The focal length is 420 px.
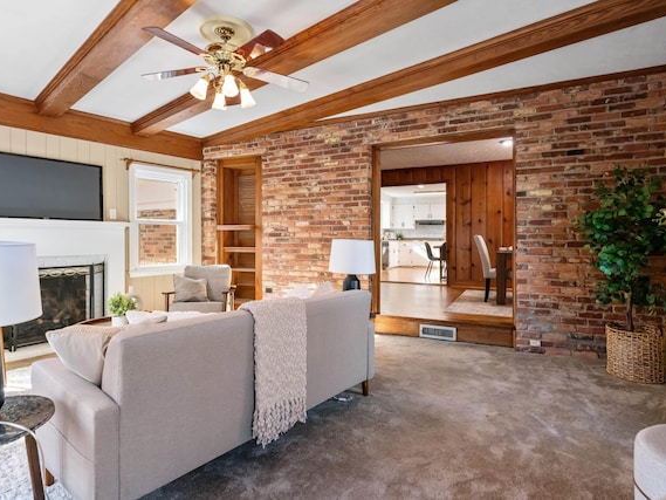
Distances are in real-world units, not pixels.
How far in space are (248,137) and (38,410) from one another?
4.73 m

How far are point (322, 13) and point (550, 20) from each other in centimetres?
162

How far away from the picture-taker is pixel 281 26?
2952 millimetres

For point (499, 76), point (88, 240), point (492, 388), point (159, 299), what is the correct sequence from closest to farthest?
point (492, 388)
point (499, 76)
point (88, 240)
point (159, 299)

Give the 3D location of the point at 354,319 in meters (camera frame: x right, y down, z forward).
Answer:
(0.14, 0.48, 2.92)

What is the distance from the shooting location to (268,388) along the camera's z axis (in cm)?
217

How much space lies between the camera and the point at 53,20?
9.04ft

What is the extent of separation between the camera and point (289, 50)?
322cm

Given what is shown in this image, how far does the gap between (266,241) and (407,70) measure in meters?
2.95

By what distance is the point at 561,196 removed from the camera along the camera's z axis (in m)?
4.05

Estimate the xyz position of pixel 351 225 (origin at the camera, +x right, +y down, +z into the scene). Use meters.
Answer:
(0.23, -0.30, 5.13)

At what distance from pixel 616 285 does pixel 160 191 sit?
5375mm

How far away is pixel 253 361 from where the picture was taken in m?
2.13

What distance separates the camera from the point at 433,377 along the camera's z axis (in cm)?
345

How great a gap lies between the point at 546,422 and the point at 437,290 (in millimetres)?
4923

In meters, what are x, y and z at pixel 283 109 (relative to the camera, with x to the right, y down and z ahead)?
(-0.59, -1.67, 4.95)

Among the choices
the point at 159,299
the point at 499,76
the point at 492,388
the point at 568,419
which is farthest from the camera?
the point at 159,299

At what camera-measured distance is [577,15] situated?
2.88 m

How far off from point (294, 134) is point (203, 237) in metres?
2.06

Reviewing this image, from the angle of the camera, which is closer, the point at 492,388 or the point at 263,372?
the point at 263,372

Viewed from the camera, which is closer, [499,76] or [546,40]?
[546,40]

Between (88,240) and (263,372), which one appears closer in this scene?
(263,372)

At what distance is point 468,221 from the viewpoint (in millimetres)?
7945
